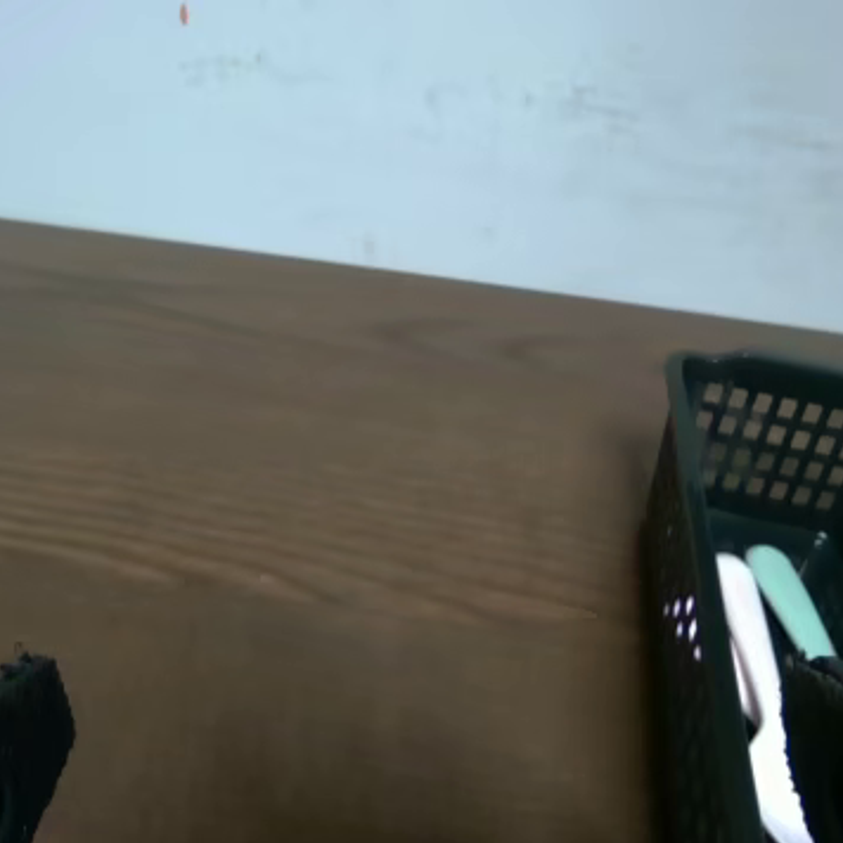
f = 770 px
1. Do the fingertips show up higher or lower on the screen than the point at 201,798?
higher
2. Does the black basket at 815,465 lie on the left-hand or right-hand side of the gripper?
right
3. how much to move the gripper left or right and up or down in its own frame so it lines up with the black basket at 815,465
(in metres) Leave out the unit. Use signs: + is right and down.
[0.197, 0.111]
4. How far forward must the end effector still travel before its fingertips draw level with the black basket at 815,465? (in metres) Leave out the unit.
0.262
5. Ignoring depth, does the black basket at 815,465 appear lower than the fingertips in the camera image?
no
